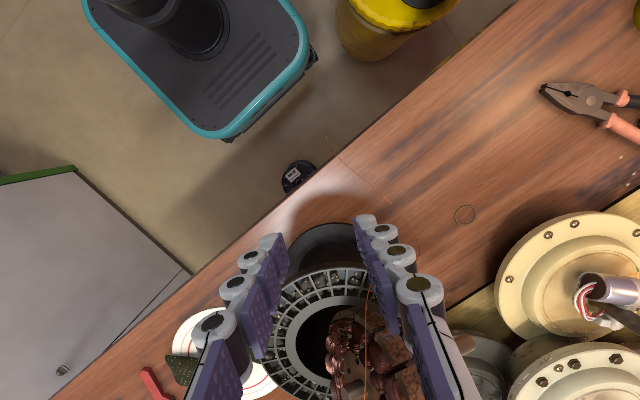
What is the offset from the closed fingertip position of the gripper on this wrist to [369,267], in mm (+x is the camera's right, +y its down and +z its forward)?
(23, 1, -24)

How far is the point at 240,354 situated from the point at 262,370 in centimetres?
36.2

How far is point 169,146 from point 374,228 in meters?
1.160

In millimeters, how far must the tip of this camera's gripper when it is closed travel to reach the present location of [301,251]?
189

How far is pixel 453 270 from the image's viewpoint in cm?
34.7

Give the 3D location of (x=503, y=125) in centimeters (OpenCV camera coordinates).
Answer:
(20.5, -8.3, 29.5)

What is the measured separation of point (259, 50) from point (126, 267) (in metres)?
0.907

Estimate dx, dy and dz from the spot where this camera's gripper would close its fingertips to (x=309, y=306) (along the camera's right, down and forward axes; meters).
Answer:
(-0.009, 0.059, 0.076)

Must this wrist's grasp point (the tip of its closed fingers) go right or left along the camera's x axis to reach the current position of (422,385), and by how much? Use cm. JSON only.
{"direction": "right", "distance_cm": 2.9}

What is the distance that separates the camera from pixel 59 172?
3.350 ft

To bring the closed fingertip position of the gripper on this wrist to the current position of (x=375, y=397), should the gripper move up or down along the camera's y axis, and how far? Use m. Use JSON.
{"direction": "down", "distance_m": 0.105}

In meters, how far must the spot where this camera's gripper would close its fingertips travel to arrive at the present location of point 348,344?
0.095

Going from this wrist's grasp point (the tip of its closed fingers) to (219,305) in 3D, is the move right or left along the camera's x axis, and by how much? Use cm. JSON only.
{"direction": "left", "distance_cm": 13.9}

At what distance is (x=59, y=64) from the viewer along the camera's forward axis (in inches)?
38.96

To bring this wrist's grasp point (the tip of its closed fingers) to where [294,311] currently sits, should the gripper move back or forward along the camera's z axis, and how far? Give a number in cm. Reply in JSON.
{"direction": "forward", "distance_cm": 8.7}

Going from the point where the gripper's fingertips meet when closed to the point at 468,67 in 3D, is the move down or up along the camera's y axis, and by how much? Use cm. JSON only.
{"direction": "up", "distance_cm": 17.1}

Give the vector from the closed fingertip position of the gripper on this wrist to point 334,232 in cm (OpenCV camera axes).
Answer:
(1.8, 0.9, 17.7)

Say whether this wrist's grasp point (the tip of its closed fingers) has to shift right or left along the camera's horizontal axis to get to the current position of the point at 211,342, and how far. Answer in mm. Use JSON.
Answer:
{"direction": "left", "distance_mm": 35}

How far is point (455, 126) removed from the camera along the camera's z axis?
295 millimetres

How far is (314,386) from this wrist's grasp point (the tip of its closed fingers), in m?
0.179
